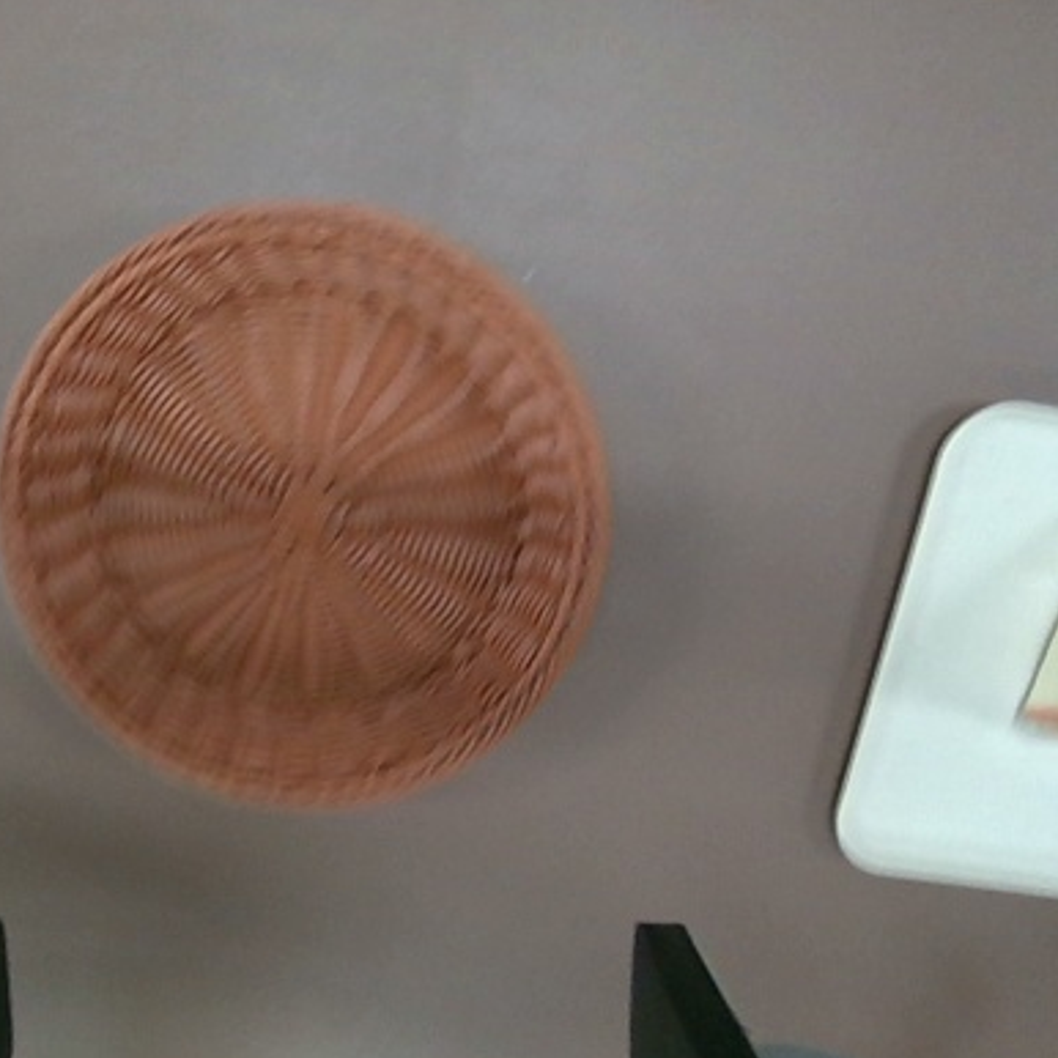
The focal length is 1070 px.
Any idea how wide the round reddish-brown wicker basket at (305,475) is, in inches? Round it. Answer: 11 inches
How much distance separates the camera from the round reddish-brown wicker basket at (305,475), in inches? Round it. Answer: 21 inches
